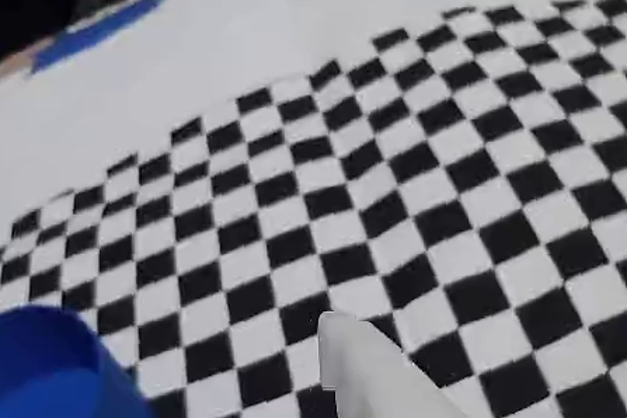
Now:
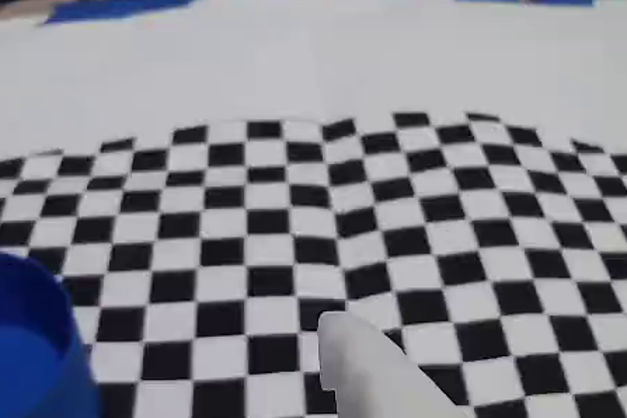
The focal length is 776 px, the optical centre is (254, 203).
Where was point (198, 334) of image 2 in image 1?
[232, 324]
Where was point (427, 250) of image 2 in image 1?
[434, 163]
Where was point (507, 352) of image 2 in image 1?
[538, 240]
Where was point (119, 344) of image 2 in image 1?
[161, 356]
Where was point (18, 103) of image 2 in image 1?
[22, 157]
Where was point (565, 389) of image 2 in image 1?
[608, 259]
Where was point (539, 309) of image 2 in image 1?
[561, 185]
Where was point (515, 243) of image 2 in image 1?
[521, 126]
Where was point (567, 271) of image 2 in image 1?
[580, 137]
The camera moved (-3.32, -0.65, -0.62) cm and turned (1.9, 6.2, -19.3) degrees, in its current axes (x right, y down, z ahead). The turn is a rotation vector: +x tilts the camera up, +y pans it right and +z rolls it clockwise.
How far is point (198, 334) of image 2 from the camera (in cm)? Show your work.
In image 1: (232, 324)
Lens distortion: small
With the camera's turn undone = (232, 324) rotated by (-1.9, -6.2, 19.3) degrees = (105, 323)
Parallax in x = 105 − 198 = -93 px
Pixels from centre = 105 − 254 = -149 px
Depth = (focal length × move right − pixels from centre × move ahead) ÷ parallax = (776 × (-3.32) − (-149) × (-0.62)) ÷ (-93) = (-2576.32 − 92.38) ÷ (-93) = -2668.7 ÷ (-93) = 28.7 cm
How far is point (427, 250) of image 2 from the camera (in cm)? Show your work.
In image 1: (434, 163)
Lens distortion: small
With the camera's turn undone = (434, 163) rotated by (-1.9, -6.2, 19.3) degrees = (348, 236)
Parallax in x = 348 − 427 = -79 px
Pixels from centre = 348 − 254 = 94 px
Depth = (focal length × move right − pixels from centre × move ahead) ÷ parallax = (776 × (-3.32) − 94 × (-0.62)) ÷ (-79) = (-2576.32 − (-58.28)) ÷ (-79) = -2518.04 ÷ (-79) = 31.9 cm
